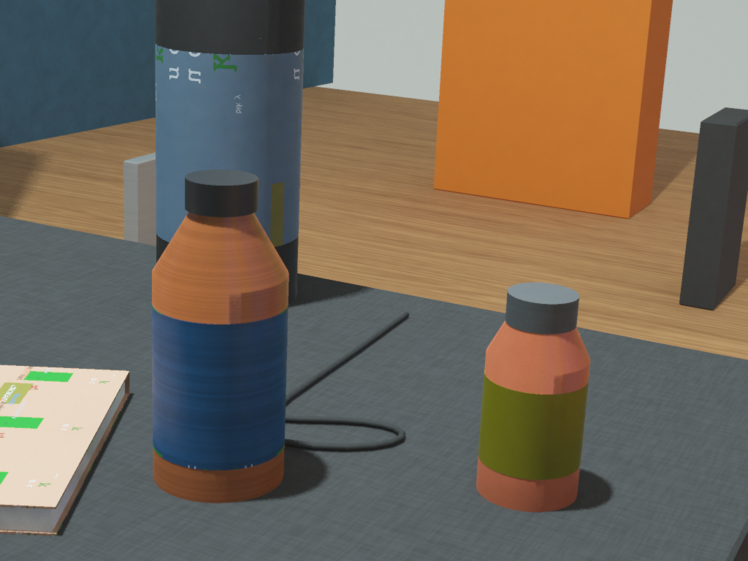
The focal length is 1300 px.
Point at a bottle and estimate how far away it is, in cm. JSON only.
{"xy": [219, 347], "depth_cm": 52.3}
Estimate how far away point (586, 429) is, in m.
0.64
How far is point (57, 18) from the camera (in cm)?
431.5
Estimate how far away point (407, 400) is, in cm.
66.1
